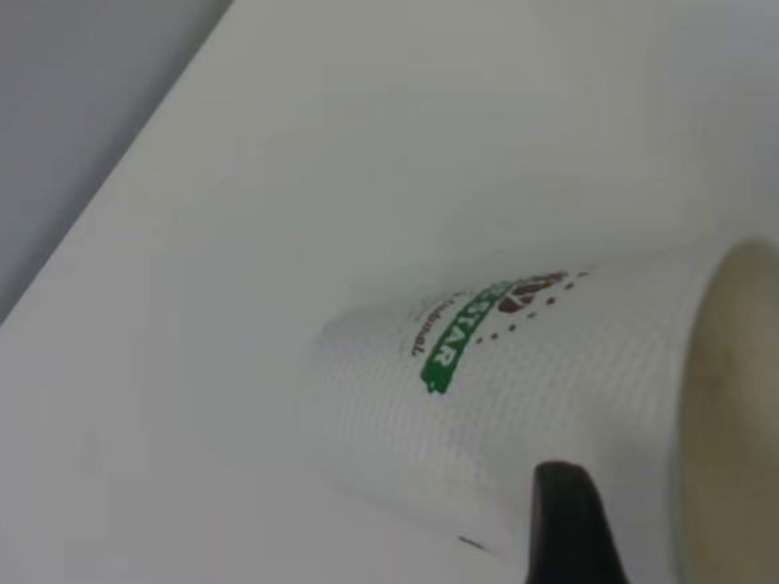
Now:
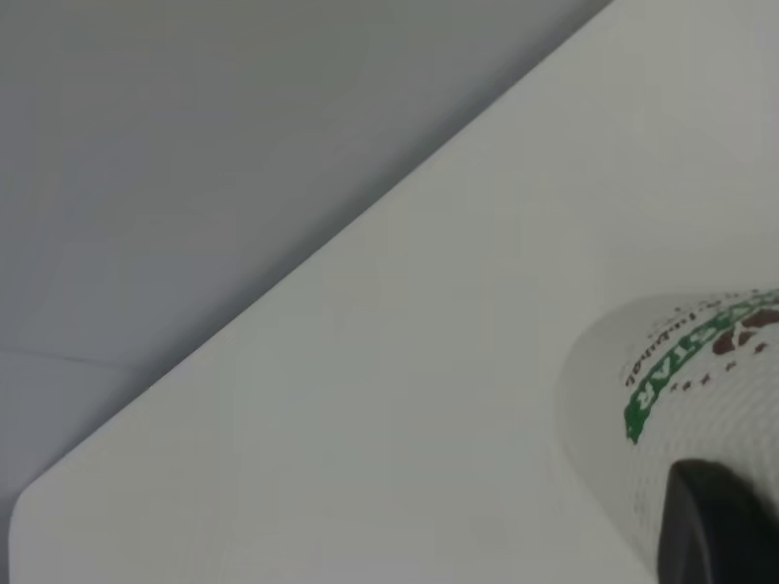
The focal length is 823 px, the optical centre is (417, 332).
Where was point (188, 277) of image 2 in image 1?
out of view
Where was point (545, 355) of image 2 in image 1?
[228, 364]
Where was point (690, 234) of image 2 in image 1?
[314, 234]
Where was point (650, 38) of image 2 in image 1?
[249, 69]
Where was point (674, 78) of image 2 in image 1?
[274, 102]
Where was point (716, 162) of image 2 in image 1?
[319, 170]
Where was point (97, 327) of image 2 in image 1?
out of view
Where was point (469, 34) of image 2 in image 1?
[100, 85]
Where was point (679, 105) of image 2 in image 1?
[283, 125]
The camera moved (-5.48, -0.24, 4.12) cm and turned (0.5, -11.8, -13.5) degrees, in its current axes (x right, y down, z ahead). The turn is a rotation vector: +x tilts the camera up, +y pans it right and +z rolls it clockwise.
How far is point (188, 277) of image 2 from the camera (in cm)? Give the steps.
In image 1: out of view, so can't triangulate
Estimated depth ~ 42.9 cm
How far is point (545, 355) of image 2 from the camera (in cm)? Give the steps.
In image 1: (228, 364)
Lens distortion: small
Corrected for the turn = (228, 364) rotated by (-0.5, 11.8, 13.5) degrees = (396, 346)
Shift in x = 396 - 545 = -149 px
Pixels from centre = 396 - 417 = -21 px
Depth = (focal length * move right - pixels from centre * move ahead) / shift = (823 * (-5.48) - (-21) * 4.12) / (-149) = (-4510.04 - (-86.52)) / (-149) = -4423.52 / (-149) = 29.7 cm
